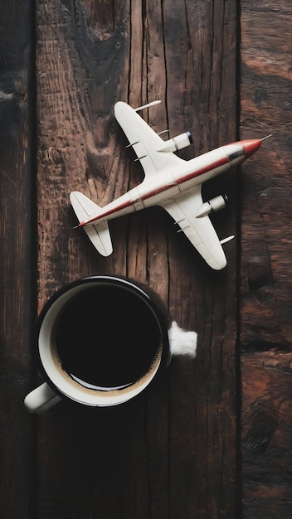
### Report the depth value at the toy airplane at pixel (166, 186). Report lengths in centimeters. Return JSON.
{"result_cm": 60.9}

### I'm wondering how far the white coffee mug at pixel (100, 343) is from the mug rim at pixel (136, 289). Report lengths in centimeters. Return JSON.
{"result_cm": 5.3}

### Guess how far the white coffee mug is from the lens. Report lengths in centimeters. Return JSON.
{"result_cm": 58.7}

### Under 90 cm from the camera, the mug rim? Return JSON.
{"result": true}

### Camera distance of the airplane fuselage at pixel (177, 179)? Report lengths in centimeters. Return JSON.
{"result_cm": 60.8}

